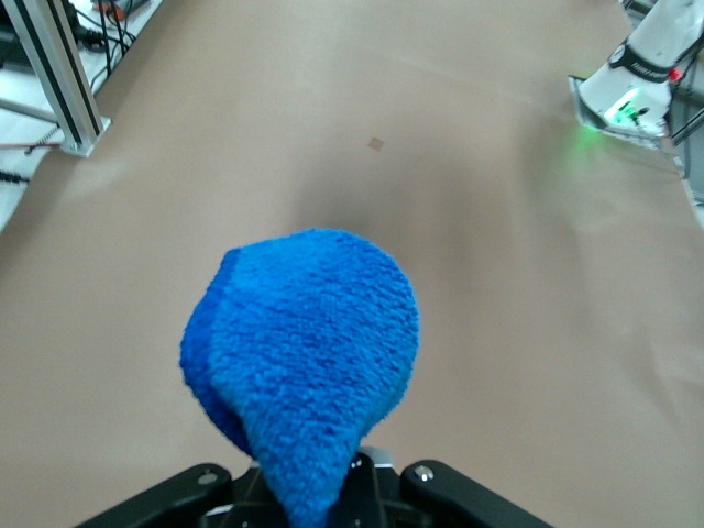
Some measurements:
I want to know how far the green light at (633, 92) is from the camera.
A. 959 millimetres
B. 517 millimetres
A.
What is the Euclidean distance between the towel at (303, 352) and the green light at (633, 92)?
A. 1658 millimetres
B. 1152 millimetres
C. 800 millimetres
B.
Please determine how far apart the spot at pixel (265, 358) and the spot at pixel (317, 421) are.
19 millimetres.
